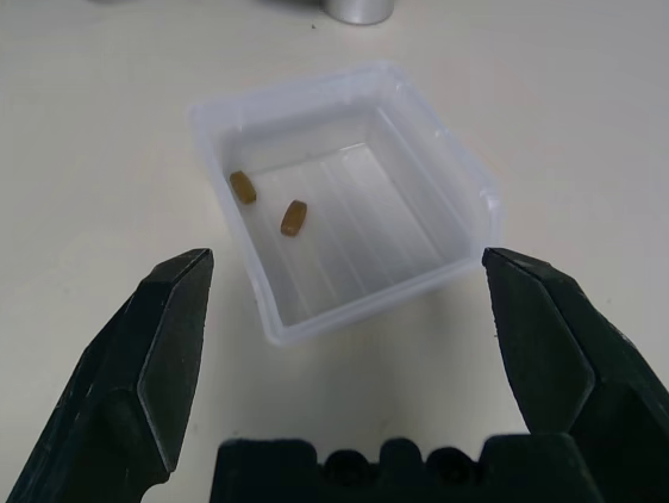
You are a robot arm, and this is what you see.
In this image, the depth of point (x=214, y=329) is roughly 7 inches.
The z-distance from the camera to point (x=180, y=320) is 4 inches.
Given point (x=182, y=262) and point (x=595, y=438), the farther one from the lens is point (x=182, y=262).
Point (x=270, y=155) is at a depth of 9 inches.
For point (x=299, y=500) versus point (x=55, y=383), closer to the camera is point (x=299, y=500).
distance from point (x=299, y=500) to point (x=180, y=320) is roughly 2 inches
